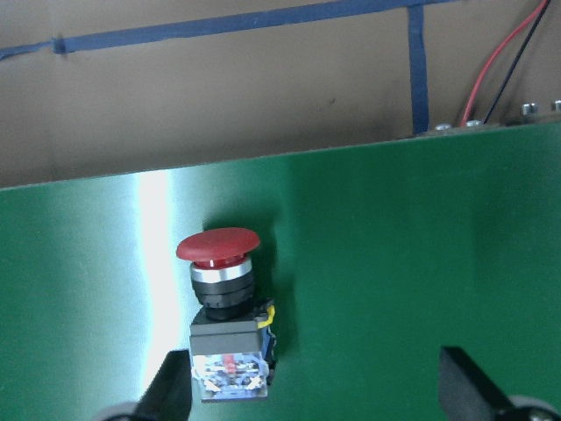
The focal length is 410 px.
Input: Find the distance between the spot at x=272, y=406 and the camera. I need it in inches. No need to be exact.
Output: 9 in
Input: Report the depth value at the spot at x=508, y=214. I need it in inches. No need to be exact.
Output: 8 in
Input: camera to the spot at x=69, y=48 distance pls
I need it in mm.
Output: 278 mm
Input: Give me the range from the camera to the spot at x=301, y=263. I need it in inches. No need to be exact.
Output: 8 in
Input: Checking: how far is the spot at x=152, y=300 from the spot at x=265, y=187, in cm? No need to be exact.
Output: 9 cm
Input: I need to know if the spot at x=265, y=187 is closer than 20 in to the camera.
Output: yep
